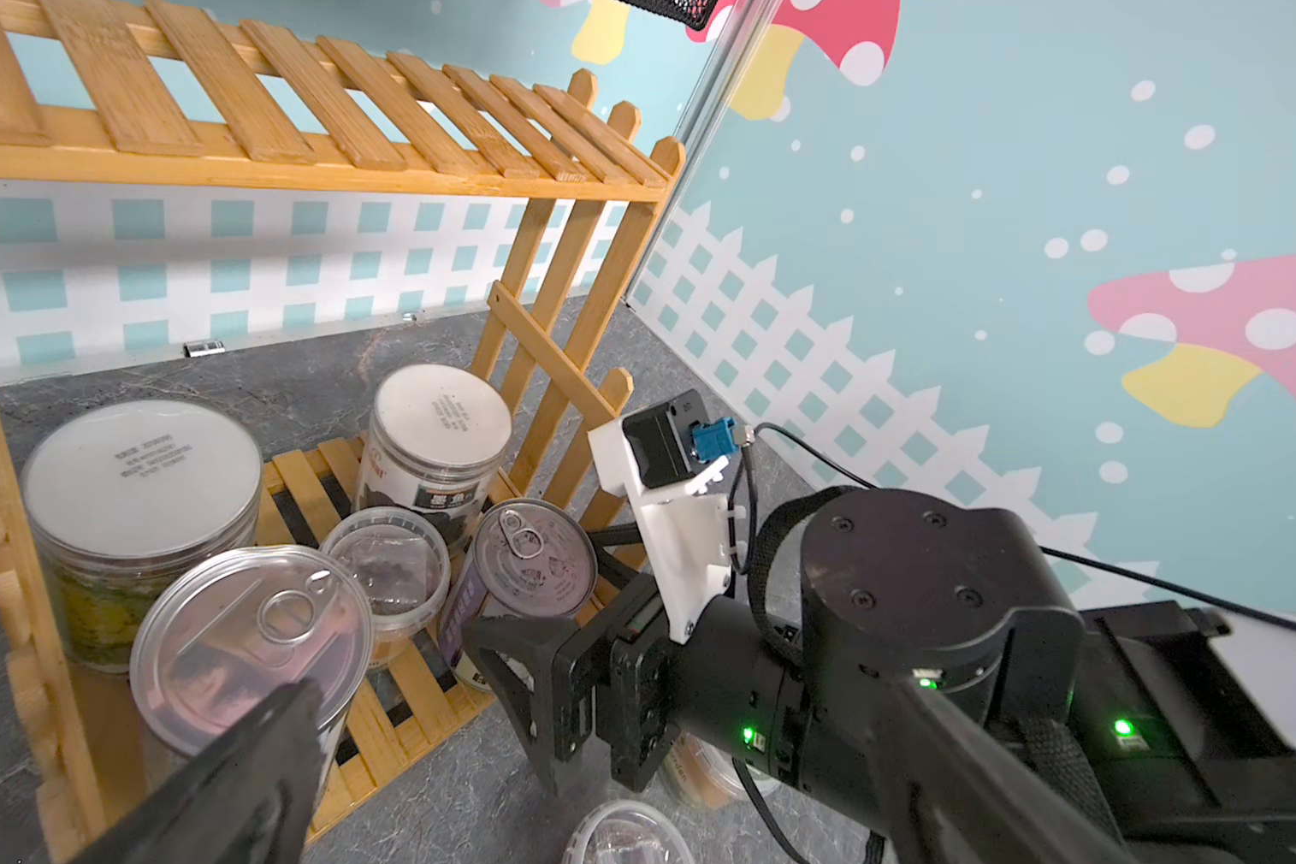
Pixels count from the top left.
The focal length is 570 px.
The real-world width of the tall can at (x=440, y=422) is close to 7.6 cm.
In this image, the depth of the tin can at (x=532, y=561) is roughly 32.5 cm.
The distance between the camera and the tall can at (x=440, y=422) comes out to 34.6 cm.
A straight line from the tall can at (x=440, y=422) to the tin can at (x=532, y=561) would be 9.5 cm long.
